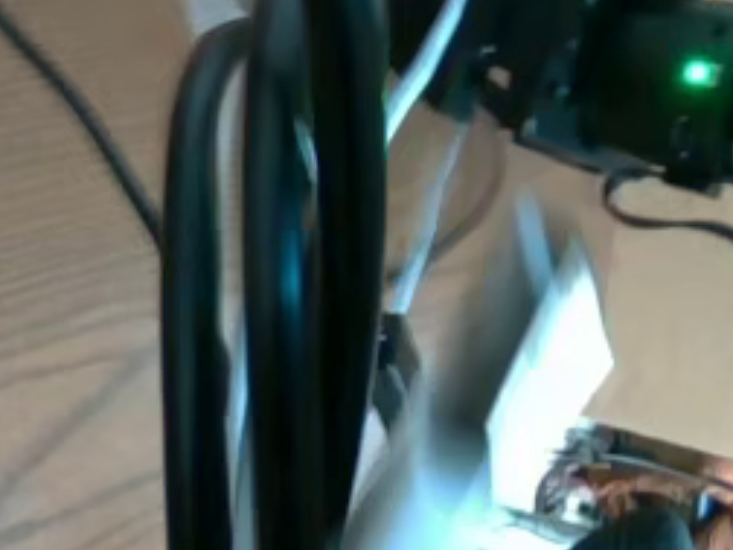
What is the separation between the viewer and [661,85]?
315mm

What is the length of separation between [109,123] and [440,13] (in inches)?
5.23

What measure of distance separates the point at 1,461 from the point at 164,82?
0.540 ft

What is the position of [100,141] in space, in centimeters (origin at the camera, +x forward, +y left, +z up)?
(36.0, 10.4, 5.2)

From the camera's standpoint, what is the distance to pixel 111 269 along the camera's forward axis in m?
0.38

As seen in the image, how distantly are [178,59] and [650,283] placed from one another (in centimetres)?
65.6

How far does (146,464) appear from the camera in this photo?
0.42 meters

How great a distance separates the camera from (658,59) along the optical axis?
1.037 ft

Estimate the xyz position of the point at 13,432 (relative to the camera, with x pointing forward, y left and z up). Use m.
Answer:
(0.351, 0.137, -0.061)

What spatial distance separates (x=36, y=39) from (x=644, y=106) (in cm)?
20.8

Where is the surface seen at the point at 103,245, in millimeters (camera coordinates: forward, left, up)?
(373, 107, 12)

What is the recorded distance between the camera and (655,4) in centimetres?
33.0

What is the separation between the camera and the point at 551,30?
0.32 meters

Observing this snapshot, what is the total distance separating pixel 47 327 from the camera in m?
0.36

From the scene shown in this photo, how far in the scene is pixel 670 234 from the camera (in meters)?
0.92

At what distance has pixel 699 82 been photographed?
0.31 metres

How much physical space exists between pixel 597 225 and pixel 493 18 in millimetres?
626

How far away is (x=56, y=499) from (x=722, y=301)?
69.8cm
